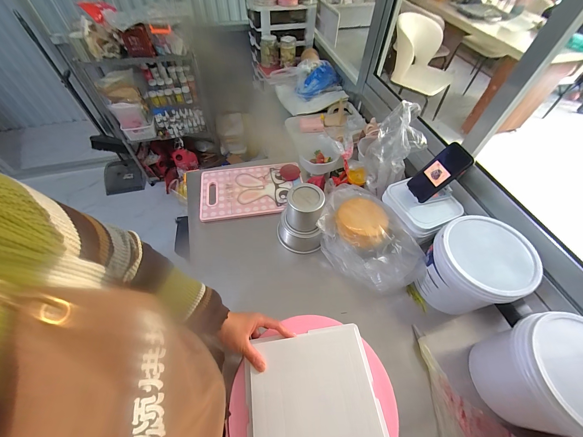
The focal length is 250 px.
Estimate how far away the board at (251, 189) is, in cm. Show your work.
Endpoints: (200, 194), (302, 181)
Real span ~ 36.5 cm
Apparent span = sqrt((302 - 200)**2 + (194 - 181)**2) = 103 px
Distance from the camera = focal length * real span / apparent span = 250 * 36.5 / 103 = 88.6 cm
